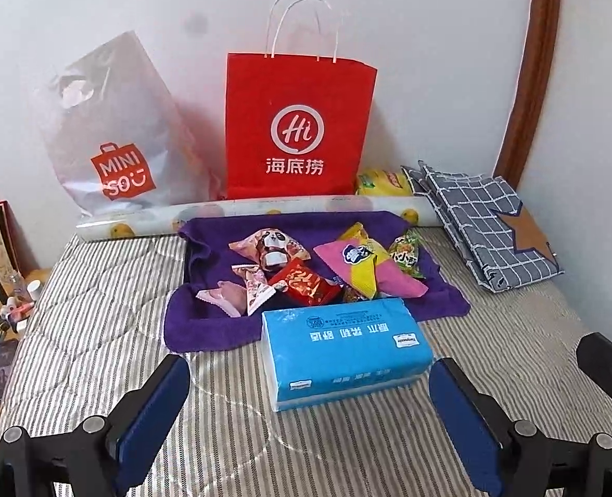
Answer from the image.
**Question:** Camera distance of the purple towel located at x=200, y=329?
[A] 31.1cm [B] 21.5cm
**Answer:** [A] 31.1cm

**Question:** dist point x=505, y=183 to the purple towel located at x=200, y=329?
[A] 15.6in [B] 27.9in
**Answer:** [B] 27.9in

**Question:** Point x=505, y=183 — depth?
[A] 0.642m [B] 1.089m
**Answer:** [A] 0.642m

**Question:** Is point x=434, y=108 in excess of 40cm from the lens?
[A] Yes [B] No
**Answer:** [A] Yes

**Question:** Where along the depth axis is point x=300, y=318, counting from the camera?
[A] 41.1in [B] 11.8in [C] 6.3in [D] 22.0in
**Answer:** [B] 11.8in

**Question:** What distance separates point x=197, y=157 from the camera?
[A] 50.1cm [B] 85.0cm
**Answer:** [A] 50.1cm

